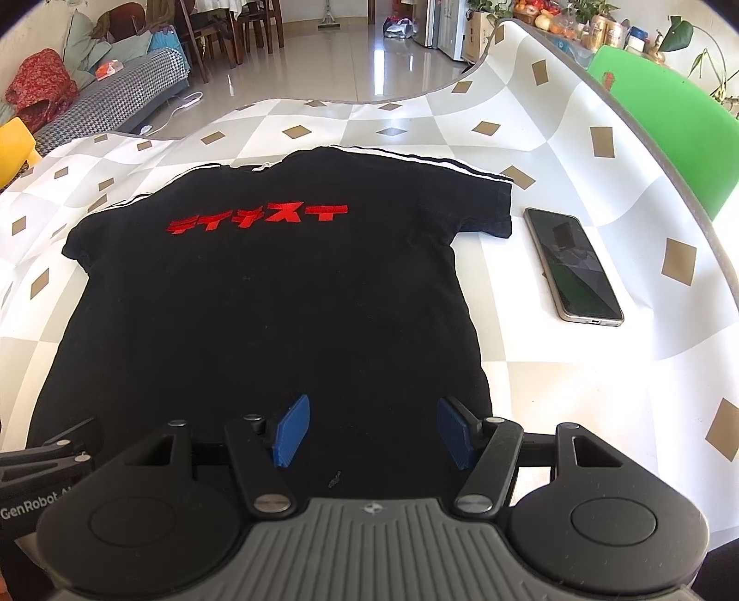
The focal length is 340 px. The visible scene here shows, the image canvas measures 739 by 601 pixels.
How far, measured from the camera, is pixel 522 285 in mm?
303

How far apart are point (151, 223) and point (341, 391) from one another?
0.340m

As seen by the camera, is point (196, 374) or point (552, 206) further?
point (552, 206)

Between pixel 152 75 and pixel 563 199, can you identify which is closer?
pixel 563 199

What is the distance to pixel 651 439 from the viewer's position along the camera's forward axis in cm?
21.9

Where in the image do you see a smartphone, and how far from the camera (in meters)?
(573,266), 0.310 meters

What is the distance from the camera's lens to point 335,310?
0.284m

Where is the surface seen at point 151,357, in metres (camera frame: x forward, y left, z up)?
(0.259, 0.196, -0.033)

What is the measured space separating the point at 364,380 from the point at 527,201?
12.45 inches

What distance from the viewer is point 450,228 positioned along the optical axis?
32.9cm

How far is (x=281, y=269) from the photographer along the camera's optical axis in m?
0.314

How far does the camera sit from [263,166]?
0.425 m

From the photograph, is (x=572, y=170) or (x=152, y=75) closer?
(x=572, y=170)

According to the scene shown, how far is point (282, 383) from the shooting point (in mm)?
249

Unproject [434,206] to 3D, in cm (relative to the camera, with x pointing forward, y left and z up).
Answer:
(35.6, -6.8, 12.3)

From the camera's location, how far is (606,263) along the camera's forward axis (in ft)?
1.084

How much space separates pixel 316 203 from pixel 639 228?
390mm

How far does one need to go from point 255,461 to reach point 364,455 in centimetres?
16.2

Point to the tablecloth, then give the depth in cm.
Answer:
(577, 370), 25.4 cm

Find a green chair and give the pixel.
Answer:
[669, 153]
